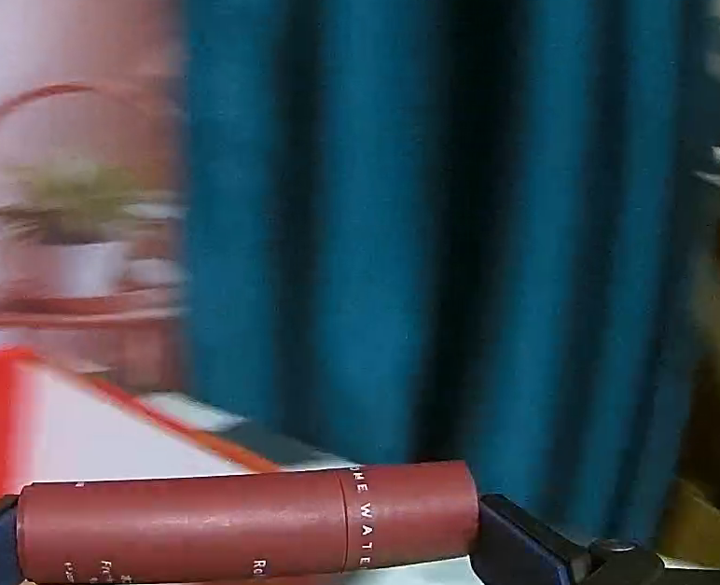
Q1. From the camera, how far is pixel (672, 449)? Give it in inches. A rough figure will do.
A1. 24 inches

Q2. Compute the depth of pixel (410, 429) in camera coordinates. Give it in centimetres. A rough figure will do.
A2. 56 centimetres

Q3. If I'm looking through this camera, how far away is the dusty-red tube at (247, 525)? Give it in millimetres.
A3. 113 millimetres

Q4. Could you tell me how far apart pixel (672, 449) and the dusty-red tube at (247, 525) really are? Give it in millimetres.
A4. 609 millimetres

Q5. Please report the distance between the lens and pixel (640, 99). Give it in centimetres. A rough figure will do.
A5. 51 centimetres

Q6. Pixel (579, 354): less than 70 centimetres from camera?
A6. Yes

